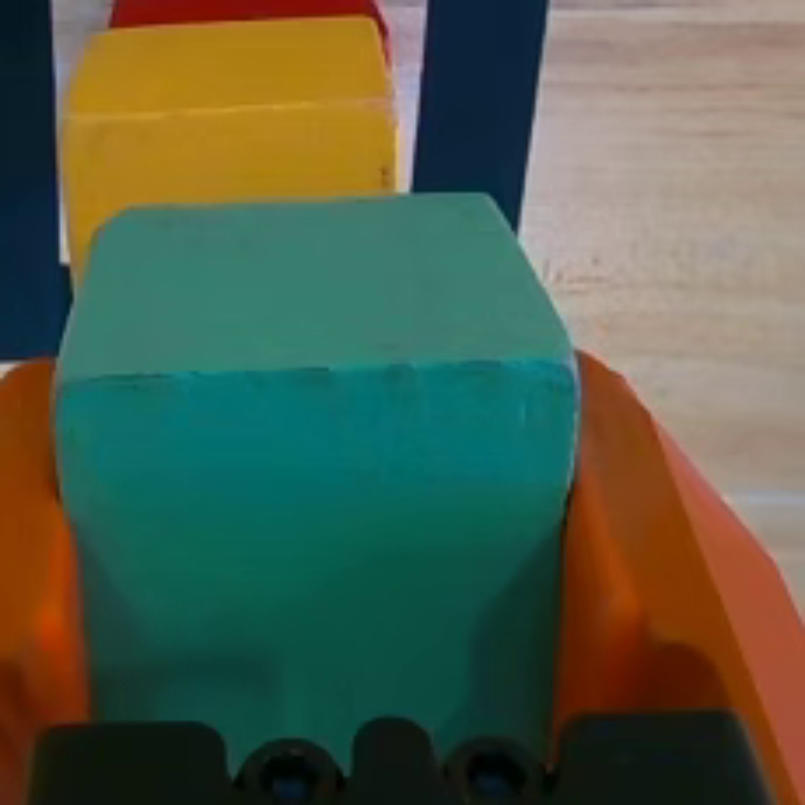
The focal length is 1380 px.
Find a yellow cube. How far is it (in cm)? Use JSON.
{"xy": [274, 106], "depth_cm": 15.5}
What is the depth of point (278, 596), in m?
0.116
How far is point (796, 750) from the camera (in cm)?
8.8
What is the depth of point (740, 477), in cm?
26.8
